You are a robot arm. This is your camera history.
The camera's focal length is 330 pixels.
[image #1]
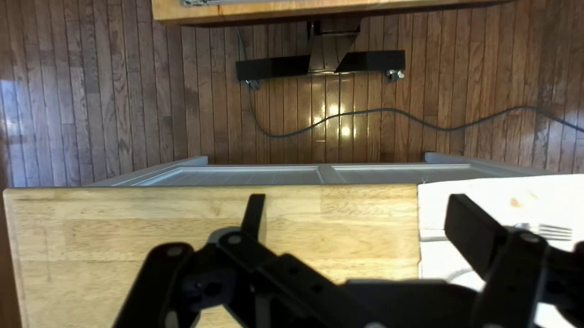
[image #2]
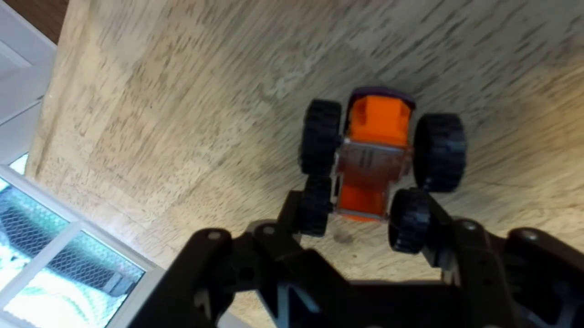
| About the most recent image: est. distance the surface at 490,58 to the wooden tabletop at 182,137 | 16 centimetres |
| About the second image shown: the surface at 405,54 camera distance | 13 centimetres |
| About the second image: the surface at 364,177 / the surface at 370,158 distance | 1 centimetre |
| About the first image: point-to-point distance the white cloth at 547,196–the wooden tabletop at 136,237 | 60 centimetres |
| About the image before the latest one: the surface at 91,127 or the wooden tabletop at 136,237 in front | The wooden tabletop at 136,237 |
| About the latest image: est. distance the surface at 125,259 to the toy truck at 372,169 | 154 centimetres |
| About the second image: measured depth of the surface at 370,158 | 13 centimetres |
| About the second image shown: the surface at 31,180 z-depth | 29 centimetres |
